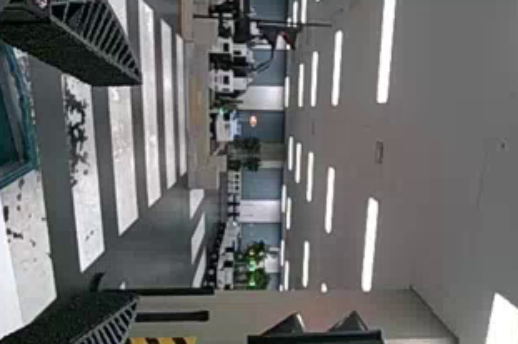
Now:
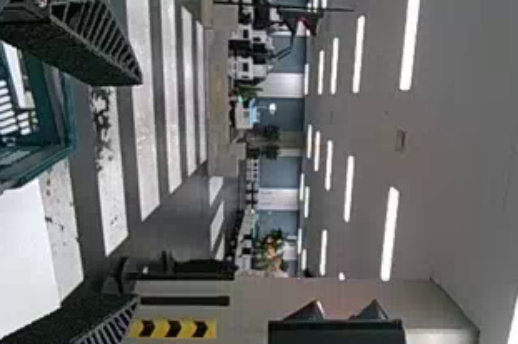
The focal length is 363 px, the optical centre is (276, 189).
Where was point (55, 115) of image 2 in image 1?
[13, 132]
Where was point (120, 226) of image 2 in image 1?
[96, 241]
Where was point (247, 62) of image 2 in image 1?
[228, 75]
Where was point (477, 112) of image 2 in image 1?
[450, 124]
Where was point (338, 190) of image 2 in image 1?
[320, 201]
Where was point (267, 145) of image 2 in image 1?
[248, 157]
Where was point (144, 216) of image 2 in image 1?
[121, 230]
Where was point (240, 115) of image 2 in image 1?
[221, 127]
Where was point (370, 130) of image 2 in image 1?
[349, 142]
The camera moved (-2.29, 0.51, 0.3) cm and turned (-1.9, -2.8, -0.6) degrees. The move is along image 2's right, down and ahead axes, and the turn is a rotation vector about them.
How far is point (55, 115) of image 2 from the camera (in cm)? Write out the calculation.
Match in image 1: (13, 132)
Lens distortion: small
With the camera's turn undone = (13, 132) rotated by (1.9, 2.8, 0.6) degrees = (38, 119)
Parallax in x = 38 - 55 = -17 px
Pixels from centre = 38 - 276 = -238 px
Depth = (focal length × move right - pixels from centre × move ahead) / parallax = (363 × (-2.29) - (-238) × 0.3) / (-17) = (-831.27 - (-71.4)) / (-17) = -759.87 / (-17) = 44.7 cm
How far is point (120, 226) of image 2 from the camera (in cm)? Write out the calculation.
Match in image 1: (96, 241)
Lens distortion: small
With the camera's turn undone = (96, 241) rotated by (1.9, 2.8, 0.6) degrees = (118, 226)
Parallax in x = 118 - 120 = -2 px, too small to triangulate
Depth by eye ≈ 281.8 cm
